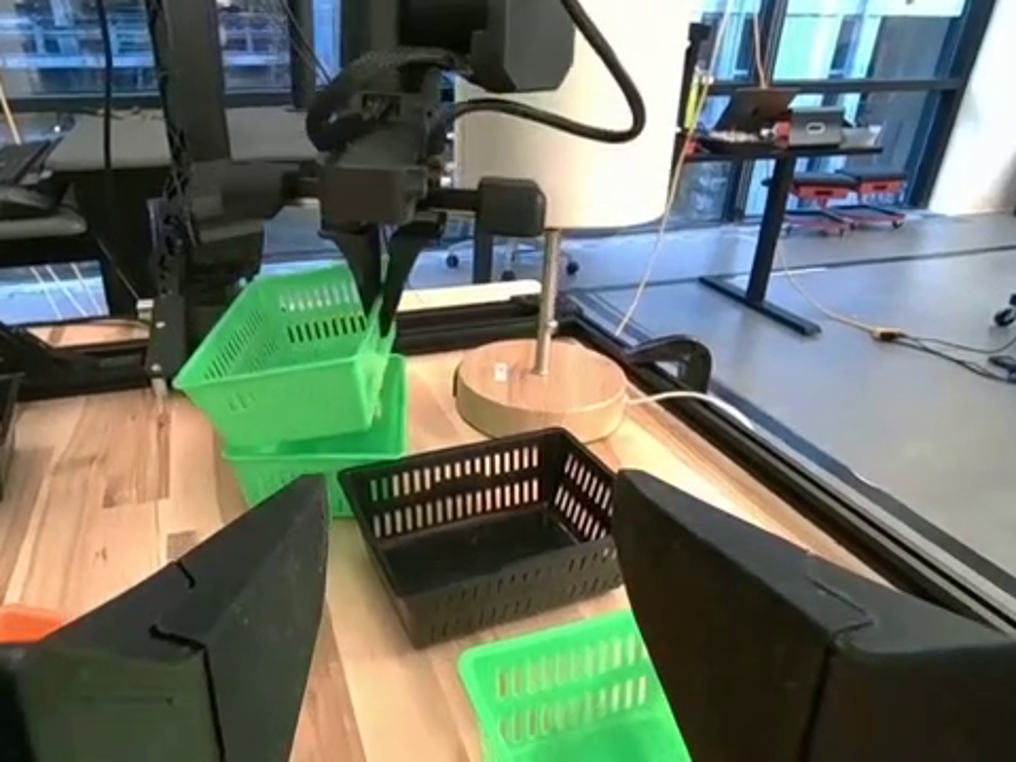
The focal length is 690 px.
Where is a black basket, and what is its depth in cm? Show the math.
Position in the image: (481, 515)
Endpoints: (468, 448), (515, 617)
Size in pixels = √((515 - 468)² + (617 - 448)²) = 175 px
Actual size ≈ 10.9 cm
Distance = focal length · actual size / size in pixels = 690 · 10.9 / 175 = 43.0 cm
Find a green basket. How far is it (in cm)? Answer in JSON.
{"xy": [561, 684], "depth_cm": 30.1}
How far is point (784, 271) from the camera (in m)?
3.486
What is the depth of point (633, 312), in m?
3.016
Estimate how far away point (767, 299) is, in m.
3.134
